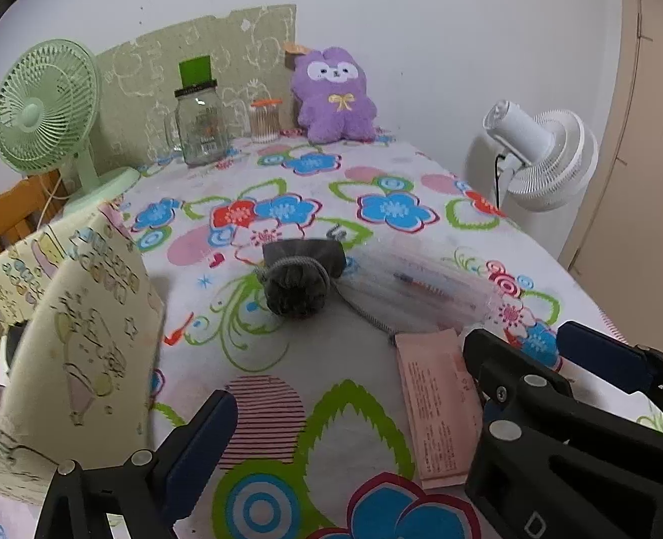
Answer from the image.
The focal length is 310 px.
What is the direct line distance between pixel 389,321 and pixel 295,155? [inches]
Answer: ~13.7 inches.
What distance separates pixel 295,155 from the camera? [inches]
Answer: ~17.8 inches.
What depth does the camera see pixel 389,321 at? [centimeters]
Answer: ~19.2 centimeters.
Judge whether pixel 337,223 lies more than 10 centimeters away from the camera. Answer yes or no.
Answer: Yes.
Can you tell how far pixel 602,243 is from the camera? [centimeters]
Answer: ~82.8 centimeters.
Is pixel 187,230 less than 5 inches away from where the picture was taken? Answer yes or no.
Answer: No.
